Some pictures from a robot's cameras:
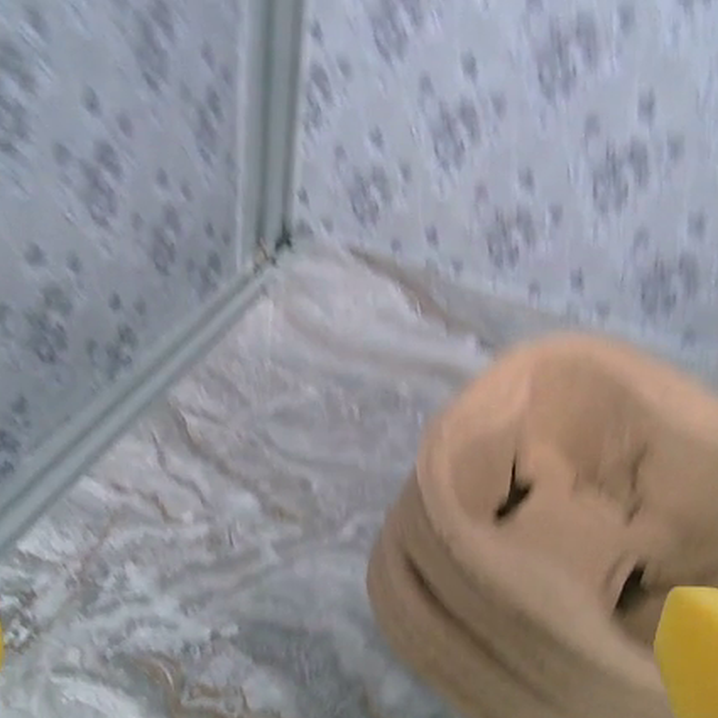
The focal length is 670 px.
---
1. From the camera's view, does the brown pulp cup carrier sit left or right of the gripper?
right
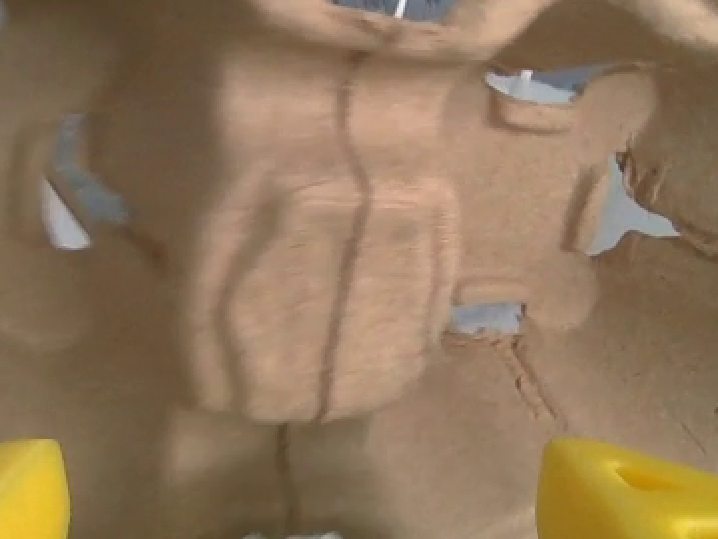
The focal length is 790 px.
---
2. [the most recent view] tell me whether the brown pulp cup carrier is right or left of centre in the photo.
left
